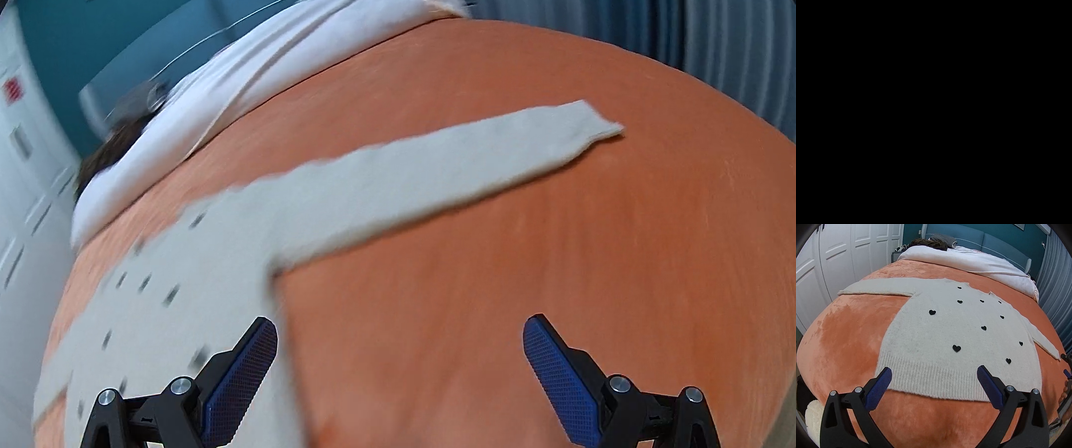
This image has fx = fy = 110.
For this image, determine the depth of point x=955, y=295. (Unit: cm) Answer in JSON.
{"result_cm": 39.7}

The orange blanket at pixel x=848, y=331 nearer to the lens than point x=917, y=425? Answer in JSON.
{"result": false}

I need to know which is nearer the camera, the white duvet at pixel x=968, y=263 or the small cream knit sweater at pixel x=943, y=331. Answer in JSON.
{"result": "small cream knit sweater"}

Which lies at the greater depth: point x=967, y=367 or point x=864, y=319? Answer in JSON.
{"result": "point x=864, y=319"}

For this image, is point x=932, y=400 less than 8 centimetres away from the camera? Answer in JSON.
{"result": false}

